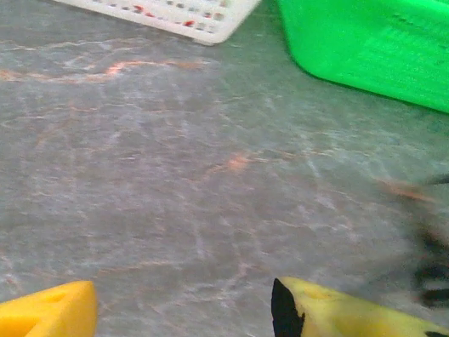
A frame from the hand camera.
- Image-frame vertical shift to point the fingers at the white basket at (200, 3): Up.
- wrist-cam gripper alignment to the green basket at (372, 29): 0.14 m right; 0.06 m up.
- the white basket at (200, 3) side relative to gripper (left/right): Right.
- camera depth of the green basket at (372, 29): 0.25 m.
